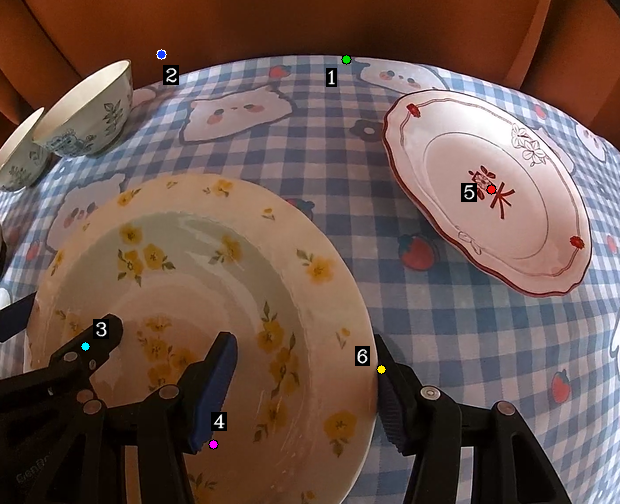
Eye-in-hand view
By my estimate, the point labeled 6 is 9 cm from the camera.
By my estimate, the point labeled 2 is 23 cm from the camera.
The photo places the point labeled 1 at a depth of 25 cm.
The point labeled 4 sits 10 cm from the camera.
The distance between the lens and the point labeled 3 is 9 cm.
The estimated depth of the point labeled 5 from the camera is 16 cm.
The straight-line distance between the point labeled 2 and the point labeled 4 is 39 cm.
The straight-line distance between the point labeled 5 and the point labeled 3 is 26 cm.
